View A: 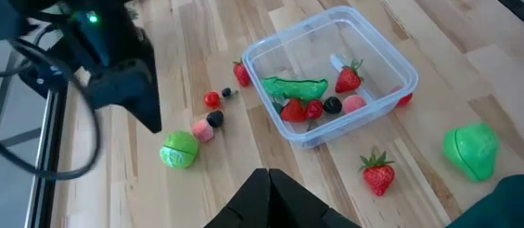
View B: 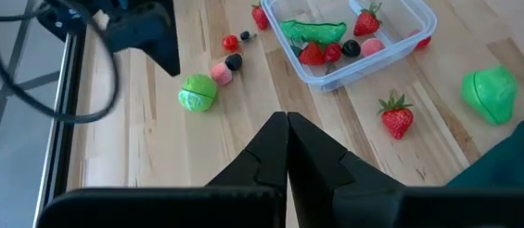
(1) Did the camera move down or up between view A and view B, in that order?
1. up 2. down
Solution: 2.
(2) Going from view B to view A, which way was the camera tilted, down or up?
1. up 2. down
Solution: 1.
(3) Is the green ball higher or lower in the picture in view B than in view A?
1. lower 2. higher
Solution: 2.
